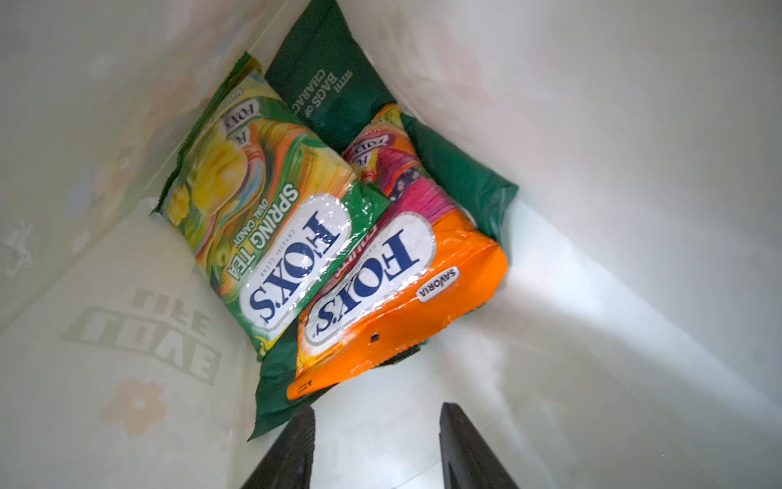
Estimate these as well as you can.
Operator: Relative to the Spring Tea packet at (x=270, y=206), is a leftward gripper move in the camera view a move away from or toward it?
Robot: toward
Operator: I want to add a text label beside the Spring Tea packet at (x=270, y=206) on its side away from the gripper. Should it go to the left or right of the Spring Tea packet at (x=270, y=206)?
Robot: left
